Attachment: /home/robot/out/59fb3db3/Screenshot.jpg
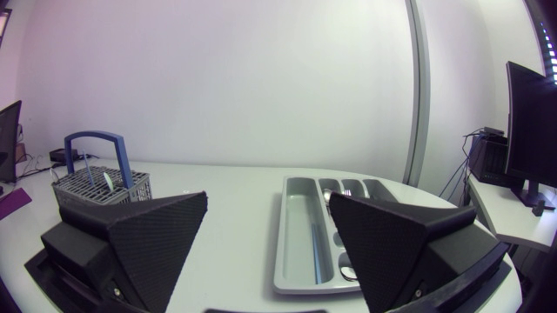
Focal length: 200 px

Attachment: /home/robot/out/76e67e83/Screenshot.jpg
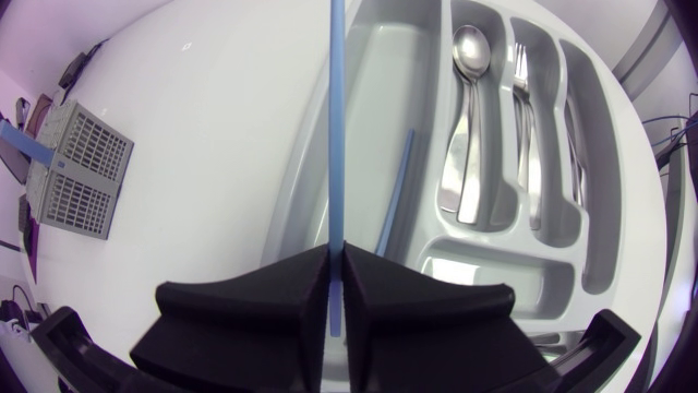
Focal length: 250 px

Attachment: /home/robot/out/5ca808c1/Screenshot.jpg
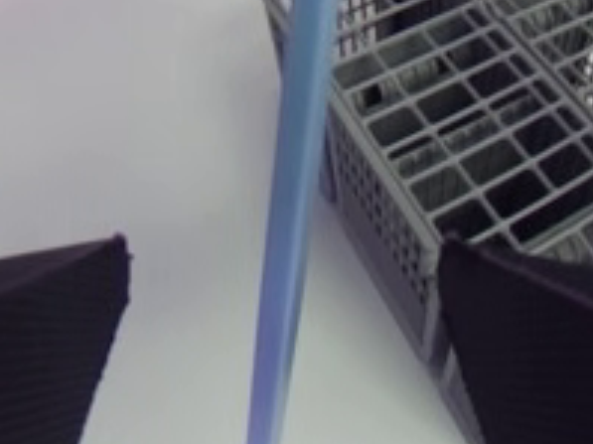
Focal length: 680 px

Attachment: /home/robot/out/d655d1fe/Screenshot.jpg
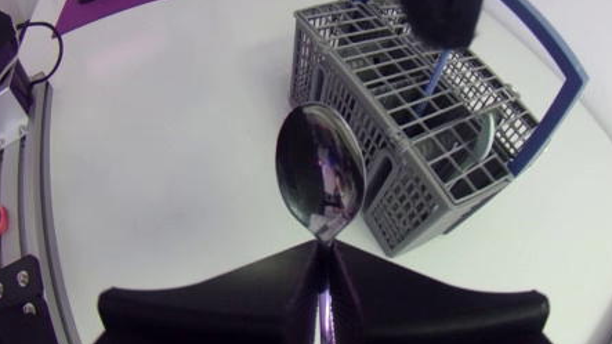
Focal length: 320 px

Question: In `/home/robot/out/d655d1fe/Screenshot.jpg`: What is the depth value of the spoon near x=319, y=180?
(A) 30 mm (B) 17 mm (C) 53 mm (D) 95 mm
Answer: (D) 95 mm

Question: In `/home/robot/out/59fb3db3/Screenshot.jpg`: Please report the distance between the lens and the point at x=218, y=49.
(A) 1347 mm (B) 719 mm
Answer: (B) 719 mm

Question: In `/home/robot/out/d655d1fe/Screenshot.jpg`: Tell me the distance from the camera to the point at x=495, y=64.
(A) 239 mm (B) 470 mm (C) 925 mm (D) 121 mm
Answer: (B) 470 mm

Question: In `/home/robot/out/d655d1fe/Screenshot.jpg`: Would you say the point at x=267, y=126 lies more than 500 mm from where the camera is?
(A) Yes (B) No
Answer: (B) No

